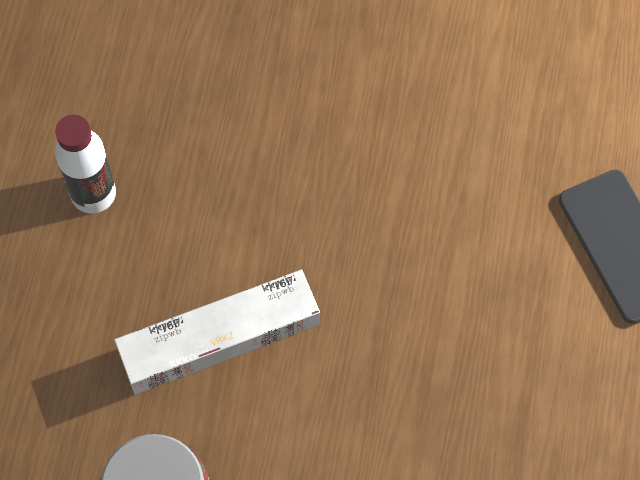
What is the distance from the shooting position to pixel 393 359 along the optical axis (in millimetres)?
1431

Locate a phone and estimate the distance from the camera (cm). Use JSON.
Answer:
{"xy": [609, 235], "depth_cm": 146.7}

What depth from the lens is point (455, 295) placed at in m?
1.45

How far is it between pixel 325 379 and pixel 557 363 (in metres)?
0.21

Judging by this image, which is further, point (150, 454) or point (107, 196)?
point (107, 196)

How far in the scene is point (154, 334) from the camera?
1.40 metres

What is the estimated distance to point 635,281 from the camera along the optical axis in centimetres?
145.1

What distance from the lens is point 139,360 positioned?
1.39 m

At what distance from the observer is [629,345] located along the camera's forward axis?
1437 mm

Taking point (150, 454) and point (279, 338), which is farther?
point (279, 338)

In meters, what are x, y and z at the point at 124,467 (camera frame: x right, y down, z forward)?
(-0.155, 0.181, 1.248)

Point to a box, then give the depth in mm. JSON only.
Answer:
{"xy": [218, 331], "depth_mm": 1401}

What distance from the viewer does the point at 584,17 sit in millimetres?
1560

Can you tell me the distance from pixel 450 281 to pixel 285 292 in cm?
15.9

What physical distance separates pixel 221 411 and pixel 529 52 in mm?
469

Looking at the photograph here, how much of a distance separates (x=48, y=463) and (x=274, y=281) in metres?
0.26

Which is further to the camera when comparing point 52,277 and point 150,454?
point 52,277

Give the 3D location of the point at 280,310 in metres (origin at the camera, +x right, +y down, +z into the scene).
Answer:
(-0.035, 0.063, 1.409)

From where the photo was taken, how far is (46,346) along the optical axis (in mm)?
1433
